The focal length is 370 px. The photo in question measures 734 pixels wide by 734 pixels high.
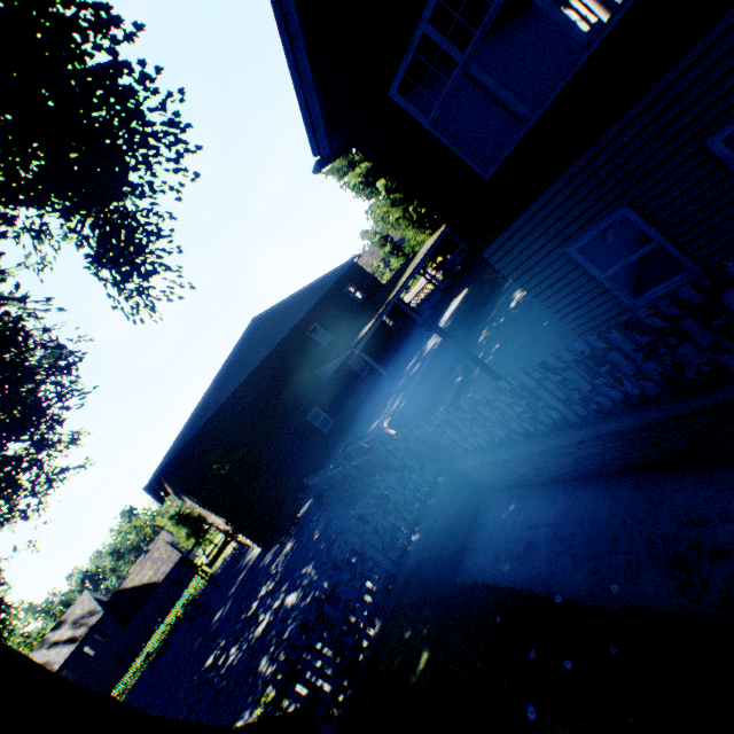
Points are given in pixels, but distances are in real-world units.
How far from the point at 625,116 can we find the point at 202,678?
20.1 meters

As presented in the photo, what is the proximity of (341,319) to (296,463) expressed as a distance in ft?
35.6

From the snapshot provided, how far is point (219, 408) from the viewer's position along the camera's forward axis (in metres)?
21.2

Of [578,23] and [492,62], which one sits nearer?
[492,62]

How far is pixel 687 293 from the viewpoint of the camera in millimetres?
3473

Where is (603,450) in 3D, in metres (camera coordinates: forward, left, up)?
(5.37, -3.46, -1.22)

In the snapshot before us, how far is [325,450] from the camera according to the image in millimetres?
22688

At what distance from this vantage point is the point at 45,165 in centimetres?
1319

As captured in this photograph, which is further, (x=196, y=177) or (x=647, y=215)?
(x=196, y=177)

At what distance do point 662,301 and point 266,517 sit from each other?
16.0 meters

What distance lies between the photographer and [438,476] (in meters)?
8.03

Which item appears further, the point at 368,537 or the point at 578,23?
the point at 578,23

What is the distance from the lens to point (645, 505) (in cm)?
494

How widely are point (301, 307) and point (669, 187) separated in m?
22.9

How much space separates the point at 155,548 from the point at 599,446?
69.8m

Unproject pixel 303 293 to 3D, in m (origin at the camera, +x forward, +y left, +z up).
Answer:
(26.55, 4.60, 5.35)

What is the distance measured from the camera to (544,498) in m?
6.58

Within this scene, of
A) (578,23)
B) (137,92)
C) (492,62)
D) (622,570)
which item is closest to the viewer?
(622,570)

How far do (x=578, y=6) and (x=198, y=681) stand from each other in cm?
3309

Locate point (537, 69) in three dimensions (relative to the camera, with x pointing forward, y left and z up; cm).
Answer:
(1146, -532, 929)

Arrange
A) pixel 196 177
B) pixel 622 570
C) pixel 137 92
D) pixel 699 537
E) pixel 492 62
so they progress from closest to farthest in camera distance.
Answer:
pixel 699 537, pixel 622 570, pixel 137 92, pixel 492 62, pixel 196 177

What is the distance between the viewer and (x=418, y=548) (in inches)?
279

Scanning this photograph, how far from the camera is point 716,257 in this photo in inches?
205
